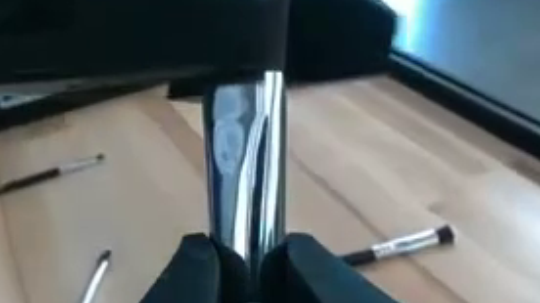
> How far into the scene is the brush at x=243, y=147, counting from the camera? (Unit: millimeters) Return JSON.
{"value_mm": 110}
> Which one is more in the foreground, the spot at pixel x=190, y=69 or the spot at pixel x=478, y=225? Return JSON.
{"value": "spot at pixel x=190, y=69"}
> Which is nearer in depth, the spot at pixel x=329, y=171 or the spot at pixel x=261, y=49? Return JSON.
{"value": "spot at pixel x=261, y=49"}
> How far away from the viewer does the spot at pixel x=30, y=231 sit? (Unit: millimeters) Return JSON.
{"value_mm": 427}
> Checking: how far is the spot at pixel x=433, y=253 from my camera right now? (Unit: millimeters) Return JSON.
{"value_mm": 384}
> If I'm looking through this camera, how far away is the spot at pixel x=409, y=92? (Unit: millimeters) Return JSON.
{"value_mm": 561}
